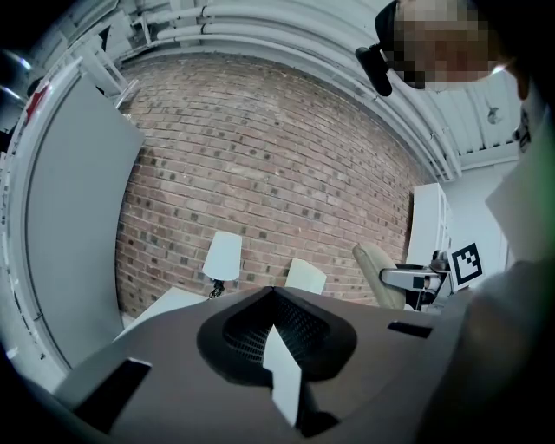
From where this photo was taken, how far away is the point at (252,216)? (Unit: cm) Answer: About 67.5 cm.
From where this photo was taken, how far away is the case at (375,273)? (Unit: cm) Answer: About 20.0 cm.
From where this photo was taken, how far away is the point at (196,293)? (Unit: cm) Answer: About 60.3 cm.
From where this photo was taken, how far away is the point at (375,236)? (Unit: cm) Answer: About 86.8 cm.
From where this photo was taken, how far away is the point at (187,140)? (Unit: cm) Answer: About 59.4 cm.
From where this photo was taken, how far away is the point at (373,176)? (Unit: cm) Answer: About 87.2 cm.
